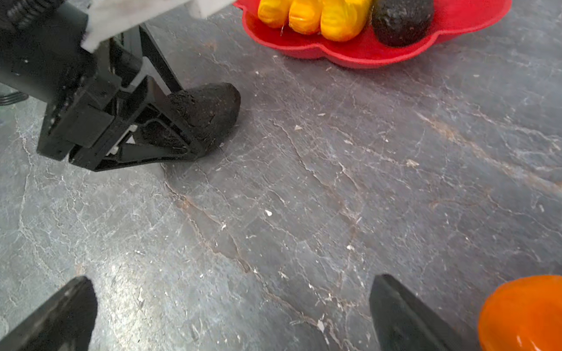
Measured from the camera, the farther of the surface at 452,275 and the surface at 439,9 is the surface at 439,9.
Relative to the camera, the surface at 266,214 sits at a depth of 0.223 m.
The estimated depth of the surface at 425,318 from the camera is 0.086 m.
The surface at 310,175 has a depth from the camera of 0.236 m.
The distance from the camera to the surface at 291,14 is 0.249 m.
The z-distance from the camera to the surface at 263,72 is 0.288 m.
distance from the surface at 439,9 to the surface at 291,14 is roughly 0.146 m
